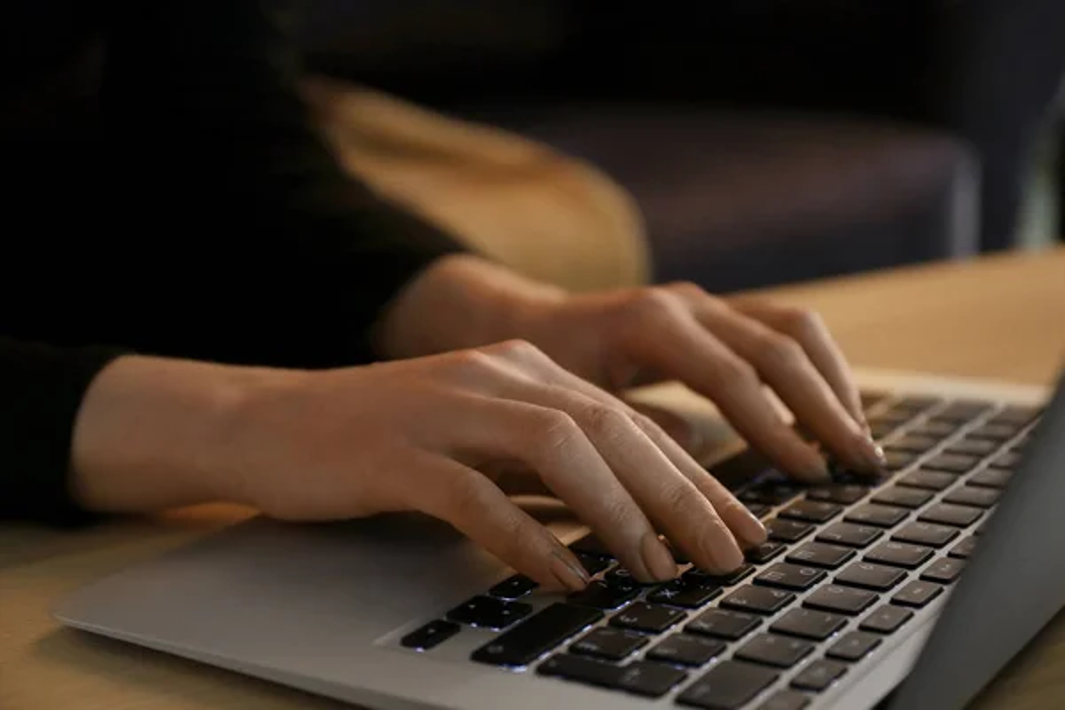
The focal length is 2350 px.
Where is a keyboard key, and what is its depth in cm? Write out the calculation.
Pixel: (615, 675)
Edges: (540, 666), (680, 682)
Size in the image = √((680 − 540)² + (682 − 666)²) = 141 px
Actual size ≈ 3.1 cm
Distance = focal length × actual size ÷ size in the image = 2350 × 3.1 ÷ 141 = 51.7 cm
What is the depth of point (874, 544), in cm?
59.0
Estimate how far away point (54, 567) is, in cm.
62.5
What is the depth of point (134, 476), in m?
0.643
